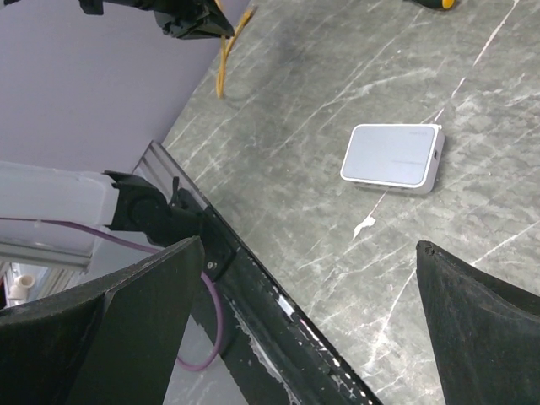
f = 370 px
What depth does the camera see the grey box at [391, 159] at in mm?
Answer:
387mm
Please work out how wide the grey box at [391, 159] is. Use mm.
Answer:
73mm
